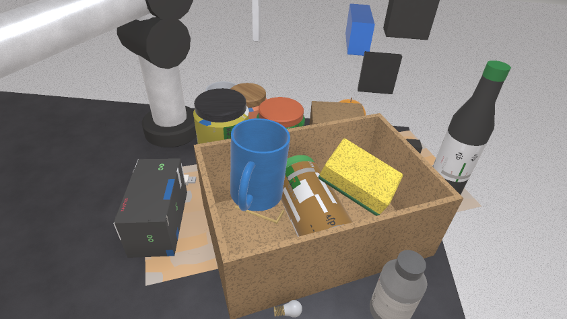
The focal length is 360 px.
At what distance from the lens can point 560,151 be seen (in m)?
2.090

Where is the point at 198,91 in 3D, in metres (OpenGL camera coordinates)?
(-0.578, 0.464, -2.456)

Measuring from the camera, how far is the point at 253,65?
279.4 centimetres

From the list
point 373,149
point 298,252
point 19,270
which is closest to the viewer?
point 298,252

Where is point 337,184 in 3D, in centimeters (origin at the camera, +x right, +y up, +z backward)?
(7.3, -3.4, -48.7)

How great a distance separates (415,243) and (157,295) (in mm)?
342

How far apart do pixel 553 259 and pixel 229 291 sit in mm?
1666

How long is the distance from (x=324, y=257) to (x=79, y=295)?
31.1cm

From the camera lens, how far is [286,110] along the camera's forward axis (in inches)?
23.04

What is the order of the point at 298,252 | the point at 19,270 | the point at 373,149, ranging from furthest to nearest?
the point at 373,149, the point at 19,270, the point at 298,252

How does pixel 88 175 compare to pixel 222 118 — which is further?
pixel 88 175

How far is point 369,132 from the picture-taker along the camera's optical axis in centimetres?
59.1

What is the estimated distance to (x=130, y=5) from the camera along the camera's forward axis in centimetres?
50.4

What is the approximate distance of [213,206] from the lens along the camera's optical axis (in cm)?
41.6

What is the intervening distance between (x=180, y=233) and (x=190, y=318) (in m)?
0.133

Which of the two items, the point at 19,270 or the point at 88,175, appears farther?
the point at 88,175

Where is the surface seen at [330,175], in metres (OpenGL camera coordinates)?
(0.064, -0.021, -0.482)

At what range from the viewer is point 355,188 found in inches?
18.62

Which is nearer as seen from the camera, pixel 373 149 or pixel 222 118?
pixel 222 118

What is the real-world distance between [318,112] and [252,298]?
0.332m

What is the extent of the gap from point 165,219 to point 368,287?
28.0 cm

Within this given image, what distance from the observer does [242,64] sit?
2795mm

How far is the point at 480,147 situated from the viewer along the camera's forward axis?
0.534 m
